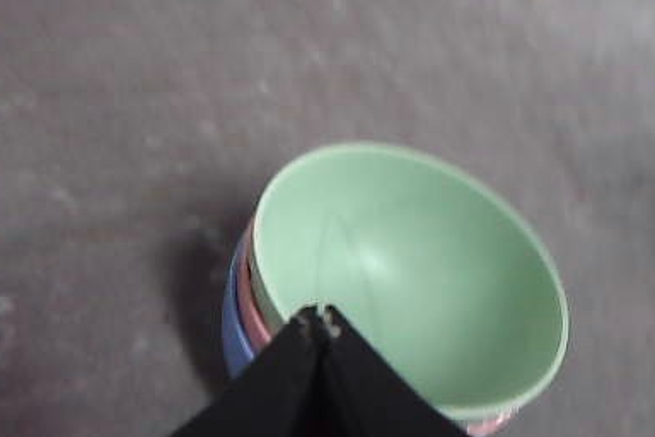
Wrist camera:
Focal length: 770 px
Input: What's the approach distance from the fingertips to the green bowl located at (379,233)? Measure in millimeters. Roughly is fine. Answer in a sentence.
Output: The along-axis distance from the fingertips to the green bowl works out to 286 millimetres.
Input: I'm aiming for the green bowl: left or right from here? Answer in a sentence.
Output: In the photo, the green bowl is found to the right of the gripper.
